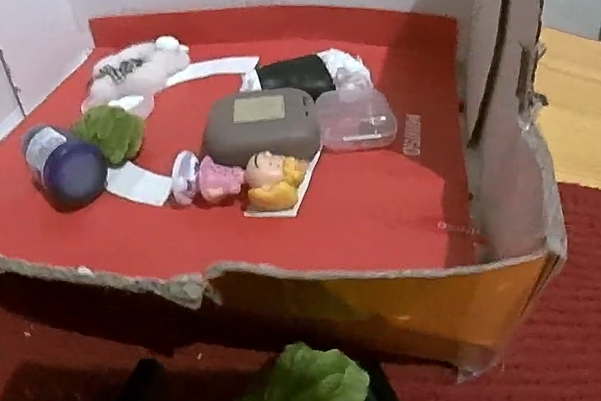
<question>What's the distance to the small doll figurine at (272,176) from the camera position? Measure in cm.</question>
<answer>15.4 cm.</answer>
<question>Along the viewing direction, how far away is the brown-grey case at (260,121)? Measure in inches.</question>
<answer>7.0 in.</answer>
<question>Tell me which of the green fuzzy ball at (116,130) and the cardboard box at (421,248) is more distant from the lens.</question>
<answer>The green fuzzy ball.</answer>
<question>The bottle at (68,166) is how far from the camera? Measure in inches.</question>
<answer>6.5 in.</answer>
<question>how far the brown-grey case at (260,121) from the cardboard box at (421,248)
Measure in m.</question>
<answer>0.084 m.</answer>
